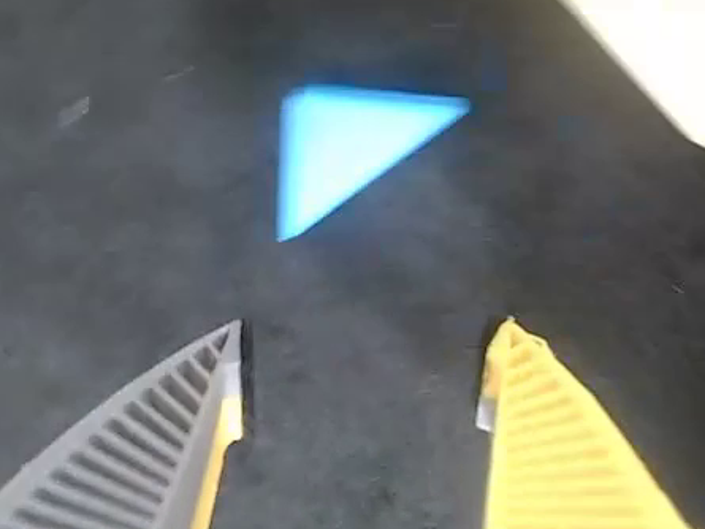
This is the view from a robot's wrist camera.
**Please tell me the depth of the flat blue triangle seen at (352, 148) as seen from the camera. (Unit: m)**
0.163 m.

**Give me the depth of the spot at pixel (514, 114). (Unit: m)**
0.162 m.

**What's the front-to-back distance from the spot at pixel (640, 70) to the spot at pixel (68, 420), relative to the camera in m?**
0.041 m.

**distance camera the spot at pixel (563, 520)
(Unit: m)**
0.087 m.

